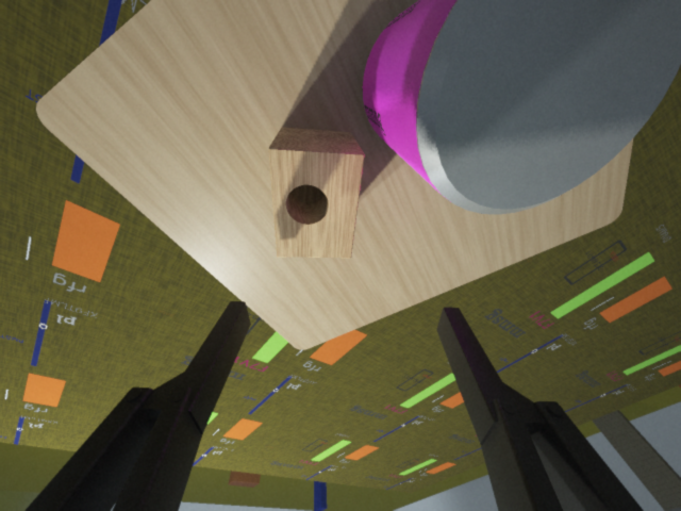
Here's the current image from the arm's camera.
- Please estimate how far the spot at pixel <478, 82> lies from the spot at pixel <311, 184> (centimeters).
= 8.2
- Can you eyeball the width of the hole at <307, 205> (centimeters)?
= 2.3
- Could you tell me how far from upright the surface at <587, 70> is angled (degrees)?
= 90
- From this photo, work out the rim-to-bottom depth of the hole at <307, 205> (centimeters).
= 2.9
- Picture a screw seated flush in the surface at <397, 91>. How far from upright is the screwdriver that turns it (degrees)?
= 90
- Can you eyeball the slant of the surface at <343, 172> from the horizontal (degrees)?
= 0
